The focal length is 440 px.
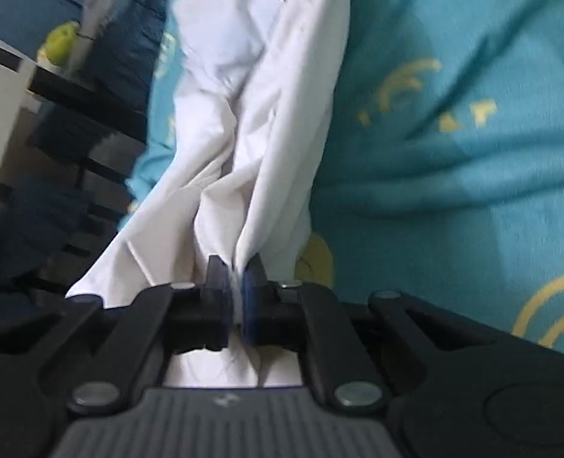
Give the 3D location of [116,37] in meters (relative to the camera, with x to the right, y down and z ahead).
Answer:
(-0.453, -0.522, 1.093)

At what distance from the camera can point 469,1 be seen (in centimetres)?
28.9

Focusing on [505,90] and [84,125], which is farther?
[84,125]

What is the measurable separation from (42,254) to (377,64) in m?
1.22

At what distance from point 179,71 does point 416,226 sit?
48.4cm

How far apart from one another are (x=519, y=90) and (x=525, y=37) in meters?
0.04

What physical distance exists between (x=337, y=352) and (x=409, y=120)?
0.25 meters

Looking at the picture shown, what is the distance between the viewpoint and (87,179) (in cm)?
175.5

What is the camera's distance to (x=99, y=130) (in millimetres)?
1342

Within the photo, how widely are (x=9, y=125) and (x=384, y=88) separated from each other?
798 millimetres

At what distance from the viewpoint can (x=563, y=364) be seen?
0.209ft

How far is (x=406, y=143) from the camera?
28.4cm

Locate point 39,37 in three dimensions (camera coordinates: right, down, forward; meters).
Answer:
(-0.901, -0.697, 1.379)

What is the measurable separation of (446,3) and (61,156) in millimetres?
1489

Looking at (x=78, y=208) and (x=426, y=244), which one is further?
(x=78, y=208)

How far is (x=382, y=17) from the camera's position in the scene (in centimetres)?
33.9

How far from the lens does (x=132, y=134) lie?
3.543 feet

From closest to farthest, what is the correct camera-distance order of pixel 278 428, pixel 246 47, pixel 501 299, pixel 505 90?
pixel 278 428 < pixel 501 299 < pixel 505 90 < pixel 246 47

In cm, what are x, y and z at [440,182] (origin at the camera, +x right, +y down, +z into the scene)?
(9.8, -2.5, 26.2)

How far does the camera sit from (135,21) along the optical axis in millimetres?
1076

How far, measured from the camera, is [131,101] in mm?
1302

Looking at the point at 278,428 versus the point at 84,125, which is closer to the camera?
the point at 278,428

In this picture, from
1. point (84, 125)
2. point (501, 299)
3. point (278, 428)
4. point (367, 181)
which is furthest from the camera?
point (84, 125)
